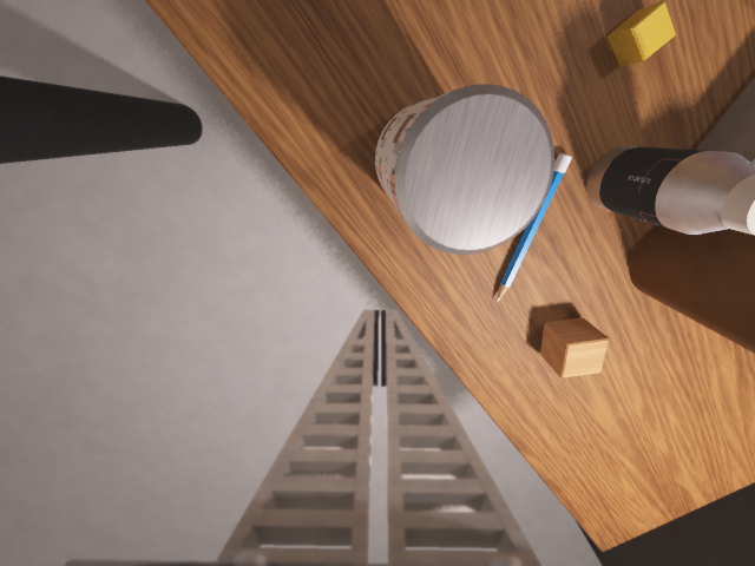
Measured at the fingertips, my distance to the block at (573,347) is 0.236 metres.
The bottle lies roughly 0.198 metres from the fingertips.
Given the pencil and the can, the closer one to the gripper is the can.
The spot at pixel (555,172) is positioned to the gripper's right.
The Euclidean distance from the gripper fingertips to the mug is 0.259 metres.
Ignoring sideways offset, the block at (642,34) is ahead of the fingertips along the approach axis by 0.160 metres.
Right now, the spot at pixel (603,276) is 0.272 metres from the gripper tips.
